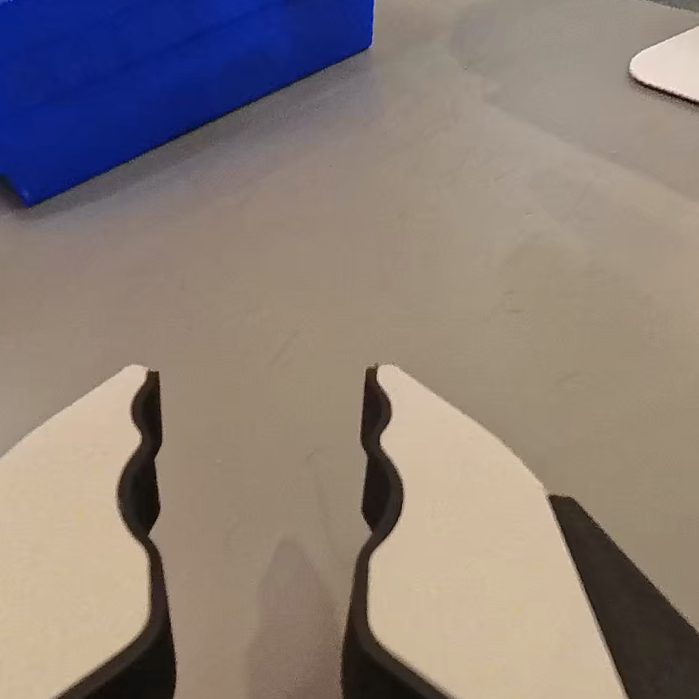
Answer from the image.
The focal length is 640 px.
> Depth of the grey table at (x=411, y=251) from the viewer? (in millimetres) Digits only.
304
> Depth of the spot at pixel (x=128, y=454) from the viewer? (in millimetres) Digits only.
94
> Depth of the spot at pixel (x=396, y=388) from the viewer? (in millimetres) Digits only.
119
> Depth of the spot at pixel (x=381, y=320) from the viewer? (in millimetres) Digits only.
272
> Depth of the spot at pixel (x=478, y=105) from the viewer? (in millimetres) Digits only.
400
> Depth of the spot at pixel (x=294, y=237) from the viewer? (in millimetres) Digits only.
321
